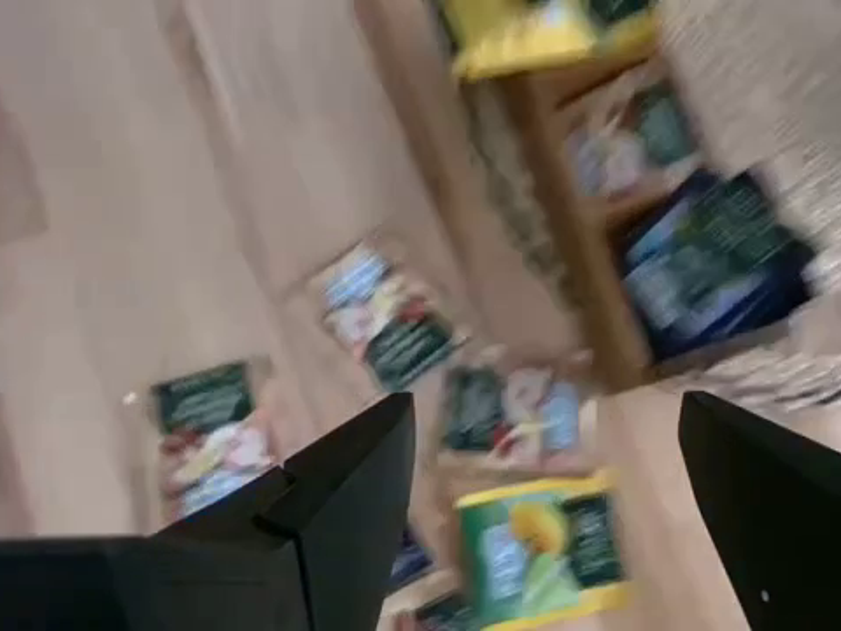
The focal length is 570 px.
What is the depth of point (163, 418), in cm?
26.4
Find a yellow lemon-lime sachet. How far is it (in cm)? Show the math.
Position in the image: (547, 577)
Edges: (467, 565), (614, 540)
Size in pixels = √((614 − 467)² + (565 − 540)²) = 149 px
Physical size ≈ 7.3 cm
Distance from the camera = focal length × physical size / size in pixels = 570 × 7.3 / 149 = 27.9 cm
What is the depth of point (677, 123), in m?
0.28
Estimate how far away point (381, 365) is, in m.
0.28
